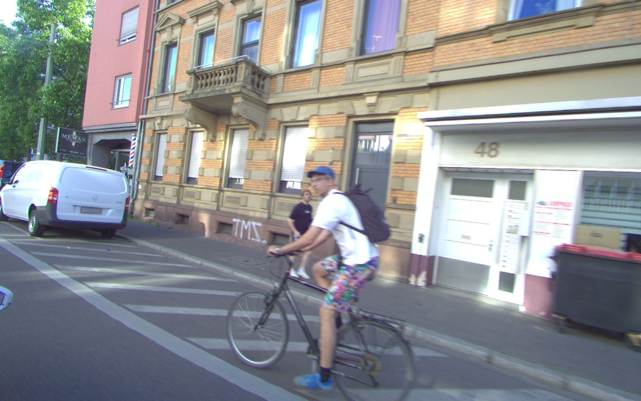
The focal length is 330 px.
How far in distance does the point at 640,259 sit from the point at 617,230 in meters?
0.84

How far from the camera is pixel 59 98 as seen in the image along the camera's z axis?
21456 mm

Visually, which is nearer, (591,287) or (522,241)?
(591,287)

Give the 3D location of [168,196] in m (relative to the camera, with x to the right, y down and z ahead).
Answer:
(-6.10, -0.48, 13.12)

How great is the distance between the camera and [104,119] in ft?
53.6

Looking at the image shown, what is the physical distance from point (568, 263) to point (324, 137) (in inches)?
237

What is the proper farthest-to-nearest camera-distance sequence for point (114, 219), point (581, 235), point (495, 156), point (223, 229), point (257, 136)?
point (223, 229)
point (257, 136)
point (114, 219)
point (495, 156)
point (581, 235)

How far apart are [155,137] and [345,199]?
14.1 meters

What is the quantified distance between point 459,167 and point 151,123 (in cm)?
1284

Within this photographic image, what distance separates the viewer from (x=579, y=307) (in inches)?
197

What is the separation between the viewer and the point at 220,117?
1154 cm

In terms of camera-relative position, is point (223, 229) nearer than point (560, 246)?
No

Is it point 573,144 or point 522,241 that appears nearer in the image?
point 573,144

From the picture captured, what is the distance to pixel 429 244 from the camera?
7.13 metres

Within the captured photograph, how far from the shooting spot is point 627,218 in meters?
6.12

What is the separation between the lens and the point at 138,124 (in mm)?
14667

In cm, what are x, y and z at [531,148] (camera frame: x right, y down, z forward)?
(393, -109, 618)

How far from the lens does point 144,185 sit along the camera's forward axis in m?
14.3

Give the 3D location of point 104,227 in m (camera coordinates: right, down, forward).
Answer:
(-5.68, 0.44, 8.61)

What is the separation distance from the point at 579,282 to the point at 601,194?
2376mm

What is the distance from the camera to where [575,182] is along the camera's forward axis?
5784 mm

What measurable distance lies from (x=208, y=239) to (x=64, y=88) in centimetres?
1925

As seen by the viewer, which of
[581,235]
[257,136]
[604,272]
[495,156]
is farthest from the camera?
[257,136]
